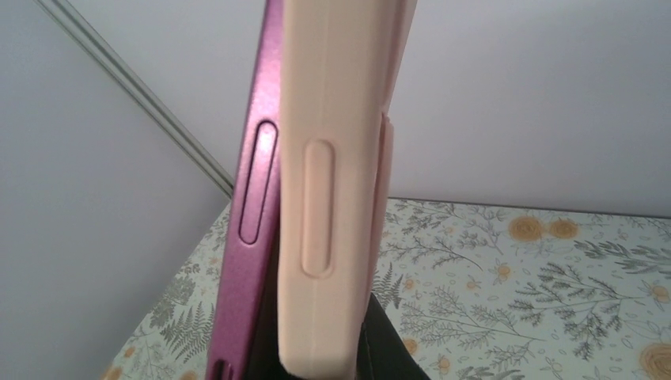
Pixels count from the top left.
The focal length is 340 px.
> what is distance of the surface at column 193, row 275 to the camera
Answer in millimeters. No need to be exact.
662 mm.
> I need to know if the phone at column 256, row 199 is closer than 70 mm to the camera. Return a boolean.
true
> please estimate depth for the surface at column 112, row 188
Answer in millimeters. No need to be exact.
The surface at column 112, row 188 sits about 638 mm away.
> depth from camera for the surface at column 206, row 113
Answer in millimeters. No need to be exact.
Maybe 636 mm.
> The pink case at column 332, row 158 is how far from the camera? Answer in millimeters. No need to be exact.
Close to 41 mm.
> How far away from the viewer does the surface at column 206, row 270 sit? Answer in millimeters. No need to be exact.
Roughly 654 mm from the viewpoint.
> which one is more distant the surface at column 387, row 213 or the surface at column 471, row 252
The surface at column 387, row 213 is further.
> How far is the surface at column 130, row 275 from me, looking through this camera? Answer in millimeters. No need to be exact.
The camera is 671 mm from the surface at column 130, row 275.
